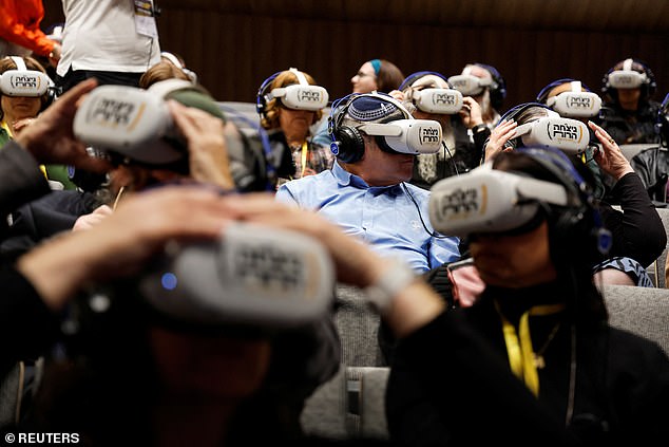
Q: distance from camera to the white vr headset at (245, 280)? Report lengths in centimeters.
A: 115.1 centimeters.
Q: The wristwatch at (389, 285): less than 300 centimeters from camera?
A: Yes.
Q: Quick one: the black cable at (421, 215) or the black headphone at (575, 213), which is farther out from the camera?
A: The black cable.
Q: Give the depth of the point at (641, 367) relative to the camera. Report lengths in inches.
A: 64.1 inches.
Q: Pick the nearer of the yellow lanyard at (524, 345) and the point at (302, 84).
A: The yellow lanyard at (524, 345).
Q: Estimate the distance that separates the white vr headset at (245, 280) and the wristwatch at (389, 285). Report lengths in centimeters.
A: 20.0 centimeters.
